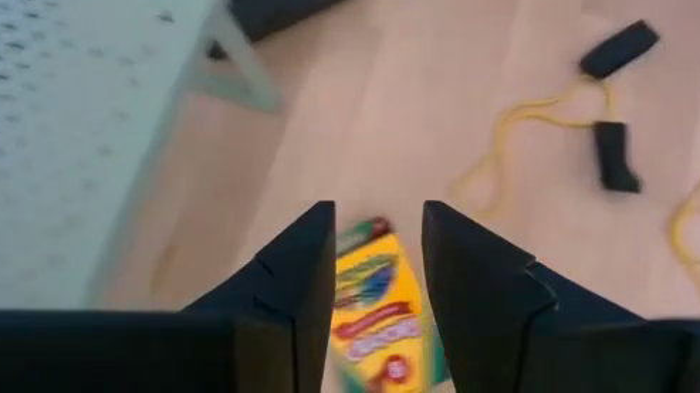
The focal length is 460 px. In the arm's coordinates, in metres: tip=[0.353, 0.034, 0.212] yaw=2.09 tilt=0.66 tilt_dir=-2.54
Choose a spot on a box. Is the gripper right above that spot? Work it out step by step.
Box: at (374, 300)
Where the gripper would land: (372, 264)
Error right in the image: about 0.000 m
Error up in the image: about -0.023 m
Image right, in the arm's axes = (cos(yaw), sin(yaw)) = (cos(2.09), sin(2.09)) = (-0.496, 0.868)
Image up, in the arm's axes = (-sin(yaw), cos(yaw)) = (-0.868, -0.496)
Move = error right * image right + error up * image up = 0.000 * (-0.496, 0.868) + (-0.023) * (-0.868, -0.496) = (0.020, 0.011) m
New position = tip + move = (0.353, 0.034) + (0.020, 0.011) = (0.373, 0.045) m
Length of the move = sqrt(0.020^2 + 0.011^2) = 0.023 m
Lined up (within 0.02 m)? 0.023 >= 0.02, so no
